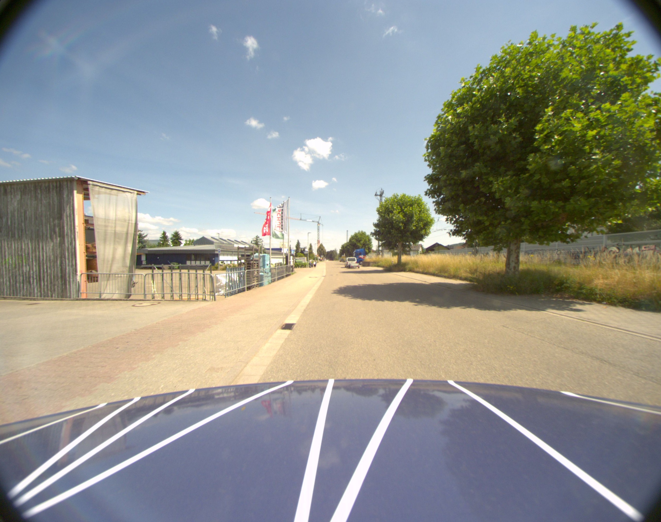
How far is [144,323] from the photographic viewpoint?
6.18 metres

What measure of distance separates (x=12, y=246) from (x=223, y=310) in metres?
10.4

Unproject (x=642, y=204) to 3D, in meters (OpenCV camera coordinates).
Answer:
(8.11, -1.54, 6.06)

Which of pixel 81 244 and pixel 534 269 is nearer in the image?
pixel 81 244

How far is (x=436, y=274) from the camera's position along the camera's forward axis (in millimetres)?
19368

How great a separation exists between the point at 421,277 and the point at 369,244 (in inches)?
1665

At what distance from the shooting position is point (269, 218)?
24.5 m

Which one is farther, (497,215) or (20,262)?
(20,262)

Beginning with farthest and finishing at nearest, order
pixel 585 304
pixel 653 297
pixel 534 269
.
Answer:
pixel 534 269 > pixel 585 304 > pixel 653 297

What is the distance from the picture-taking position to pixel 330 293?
11623mm

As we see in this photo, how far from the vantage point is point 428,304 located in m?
8.65

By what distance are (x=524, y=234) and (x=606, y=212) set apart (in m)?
1.87

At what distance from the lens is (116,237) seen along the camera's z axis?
10383 millimetres

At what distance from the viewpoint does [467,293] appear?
10.7m

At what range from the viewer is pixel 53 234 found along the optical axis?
31.0ft

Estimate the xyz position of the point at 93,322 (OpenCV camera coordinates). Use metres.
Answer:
(-6.59, 1.63, 6.43)

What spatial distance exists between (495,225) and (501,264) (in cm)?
681

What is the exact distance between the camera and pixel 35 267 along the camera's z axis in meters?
9.67

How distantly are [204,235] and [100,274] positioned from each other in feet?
165

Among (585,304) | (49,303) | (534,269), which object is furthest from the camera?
(534,269)

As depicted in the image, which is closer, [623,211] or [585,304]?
[623,211]

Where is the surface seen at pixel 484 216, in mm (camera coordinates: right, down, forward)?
(5934, -1847, 9012)

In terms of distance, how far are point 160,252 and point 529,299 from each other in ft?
186
